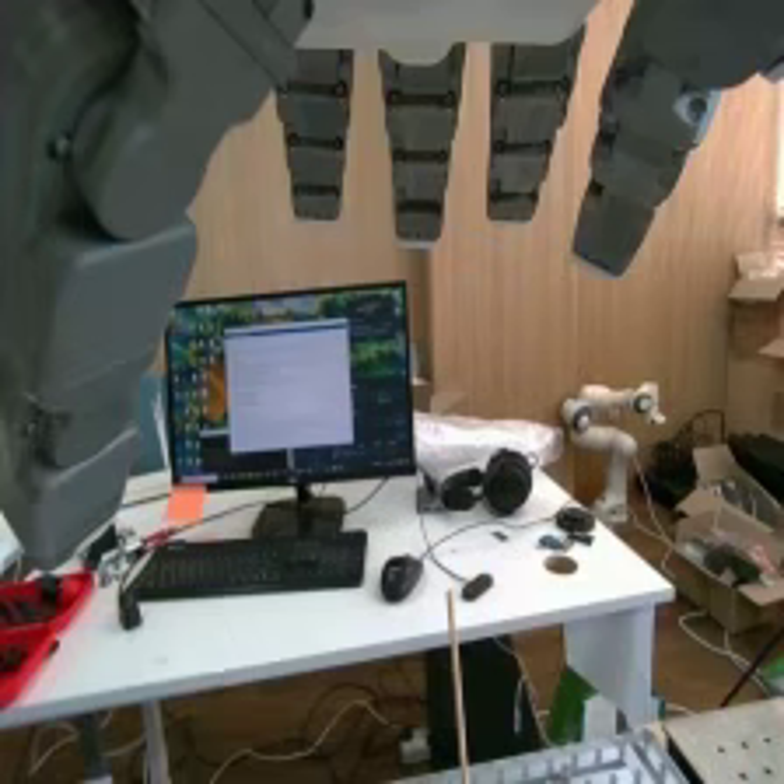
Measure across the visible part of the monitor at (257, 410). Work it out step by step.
Real size: about 53.1 cm
Opposite edges: (168, 415), (409, 403)
Size in the image = sqrt((409 - 168)^2 + (415 - 403)^2) = 241 px
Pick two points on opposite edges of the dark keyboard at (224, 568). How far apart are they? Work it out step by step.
Real size: about 42.6 cm
Opposite edges: (140, 573), (360, 560)
Size in the image = sqrt((360 - 140)^2 + (573 - 560)^2) = 220 px
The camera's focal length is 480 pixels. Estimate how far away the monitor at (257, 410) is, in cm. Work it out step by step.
Depth = focal length * real size / size in the image = 480 * 53.1 / 241 = 105.8 cm
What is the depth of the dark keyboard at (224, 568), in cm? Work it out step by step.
Depth = focal length * real size / size in the image = 480 * 42.6 / 220 = 92.9 cm
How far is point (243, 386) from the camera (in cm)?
105.1
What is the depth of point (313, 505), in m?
1.124
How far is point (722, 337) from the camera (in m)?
3.028
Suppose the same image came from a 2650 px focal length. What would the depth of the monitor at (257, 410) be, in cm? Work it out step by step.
Depth = focal length * real size / size in the image = 2650 * 53.1 / 241 = 583.9 cm
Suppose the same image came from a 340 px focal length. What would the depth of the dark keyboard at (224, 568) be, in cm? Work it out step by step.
Depth = focal length * real size / size in the image = 340 * 42.6 / 220 = 65.8 cm
